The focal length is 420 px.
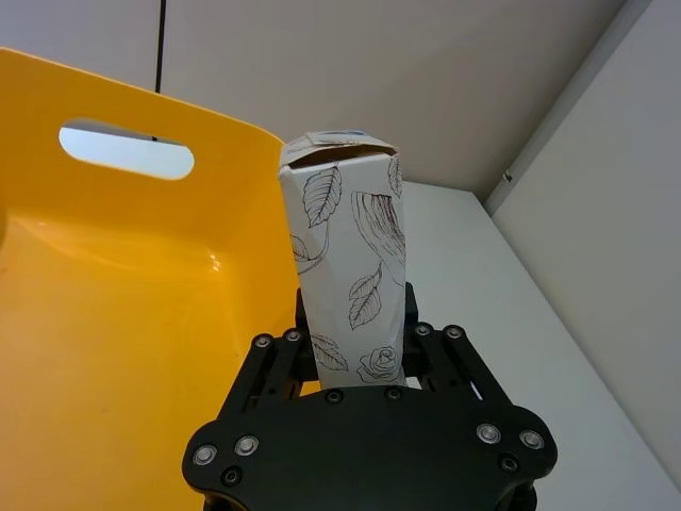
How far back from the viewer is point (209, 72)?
1.338ft

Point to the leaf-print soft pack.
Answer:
[346, 256]

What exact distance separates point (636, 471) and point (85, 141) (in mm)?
566

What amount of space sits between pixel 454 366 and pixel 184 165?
343 mm

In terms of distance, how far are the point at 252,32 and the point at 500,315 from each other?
1.223ft

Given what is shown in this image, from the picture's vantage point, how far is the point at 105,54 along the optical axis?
0.37m

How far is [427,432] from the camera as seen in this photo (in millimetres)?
111

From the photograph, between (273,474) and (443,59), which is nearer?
(273,474)

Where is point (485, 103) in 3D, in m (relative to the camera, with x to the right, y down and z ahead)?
(0.175, -0.184, 0.509)

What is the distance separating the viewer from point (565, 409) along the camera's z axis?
1.240ft

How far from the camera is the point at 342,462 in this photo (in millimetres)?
105

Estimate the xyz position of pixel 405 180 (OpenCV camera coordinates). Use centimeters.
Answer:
(8.8, -10.2, 58.0)

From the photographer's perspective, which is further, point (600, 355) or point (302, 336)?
point (600, 355)

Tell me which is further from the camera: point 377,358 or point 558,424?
point 558,424

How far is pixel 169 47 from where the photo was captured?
38.1 centimetres

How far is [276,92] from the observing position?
17.30 inches

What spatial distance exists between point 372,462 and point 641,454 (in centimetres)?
39.5

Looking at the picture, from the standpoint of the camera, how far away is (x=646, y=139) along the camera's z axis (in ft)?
1.42
